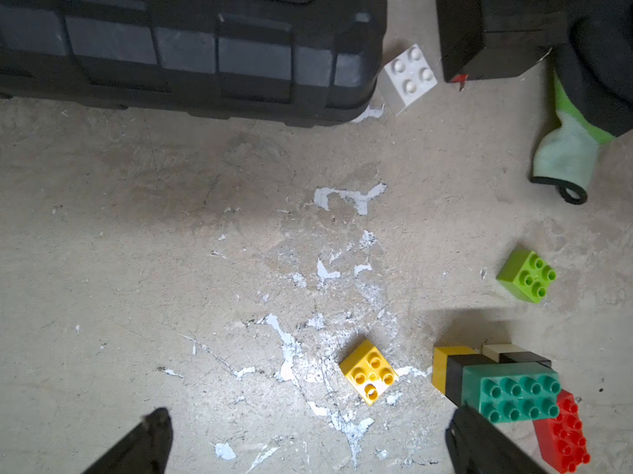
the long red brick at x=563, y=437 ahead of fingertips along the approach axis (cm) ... 10.4
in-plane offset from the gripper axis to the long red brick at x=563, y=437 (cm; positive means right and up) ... (21.9, -16.3)
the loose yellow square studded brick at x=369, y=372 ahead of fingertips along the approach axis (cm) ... 10.4
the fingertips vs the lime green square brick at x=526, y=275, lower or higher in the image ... lower
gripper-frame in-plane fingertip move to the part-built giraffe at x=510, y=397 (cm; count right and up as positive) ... (13.5, -8.6)
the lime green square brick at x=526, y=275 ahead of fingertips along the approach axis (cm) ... 15.0
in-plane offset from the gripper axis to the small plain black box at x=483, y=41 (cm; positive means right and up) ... (11.3, 12.1)
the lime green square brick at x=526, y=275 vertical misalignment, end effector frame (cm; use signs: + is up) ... -3.4
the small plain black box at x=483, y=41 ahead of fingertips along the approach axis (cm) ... 18.0
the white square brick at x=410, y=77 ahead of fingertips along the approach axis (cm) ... 19.1
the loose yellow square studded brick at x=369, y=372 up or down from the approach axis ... down
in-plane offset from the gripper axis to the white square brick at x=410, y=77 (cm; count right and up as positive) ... (6.9, 10.2)
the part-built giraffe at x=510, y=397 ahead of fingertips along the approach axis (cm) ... 8.1
